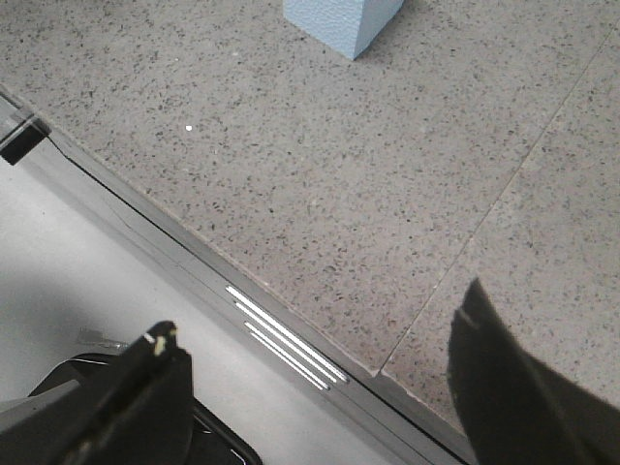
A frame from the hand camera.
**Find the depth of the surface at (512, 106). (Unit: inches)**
Around 12.4 in.

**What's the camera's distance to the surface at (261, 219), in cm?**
Around 27.8 cm.

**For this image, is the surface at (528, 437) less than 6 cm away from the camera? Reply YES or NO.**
NO.

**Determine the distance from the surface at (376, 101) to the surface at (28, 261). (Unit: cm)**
Around 116.5 cm.

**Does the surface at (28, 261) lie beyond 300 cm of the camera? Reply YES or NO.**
NO.

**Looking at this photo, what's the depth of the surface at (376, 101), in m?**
Around 0.311 m.

